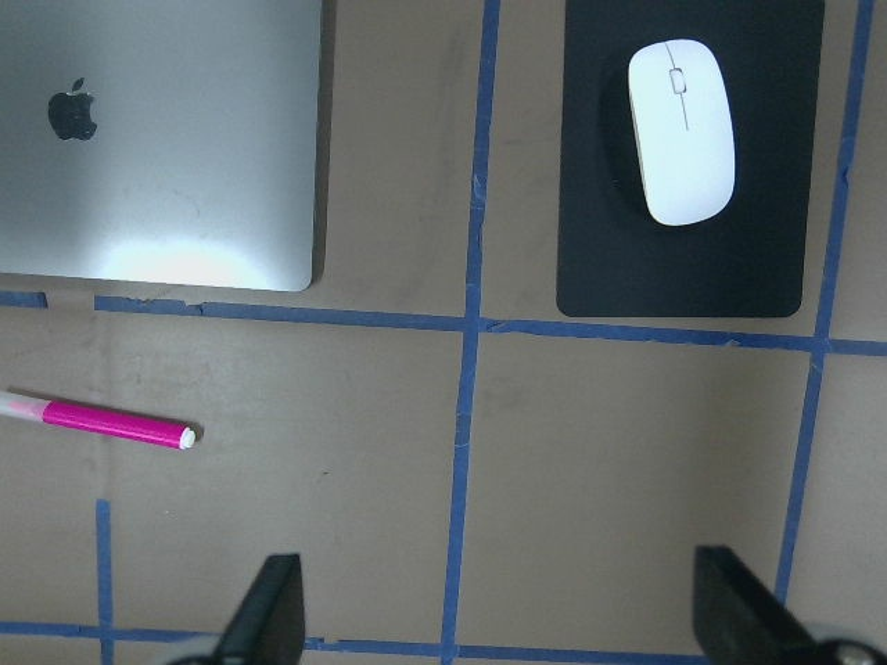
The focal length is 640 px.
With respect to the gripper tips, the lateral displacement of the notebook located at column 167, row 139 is 7.4 inches to the left.
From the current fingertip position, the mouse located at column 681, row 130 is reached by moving 5.1 inches to the right, 6.1 inches up and 9.9 inches forward.
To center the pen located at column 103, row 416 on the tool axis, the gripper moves 9.5 inches to the left and 1.1 inches down.
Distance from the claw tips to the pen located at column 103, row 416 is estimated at 14.2 inches.
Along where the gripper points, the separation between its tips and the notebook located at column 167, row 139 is 10.3 inches.
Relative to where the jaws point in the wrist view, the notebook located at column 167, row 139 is 6.0 inches up.
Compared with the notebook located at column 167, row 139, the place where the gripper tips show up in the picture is lower.
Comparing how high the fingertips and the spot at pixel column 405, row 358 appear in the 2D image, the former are lower.
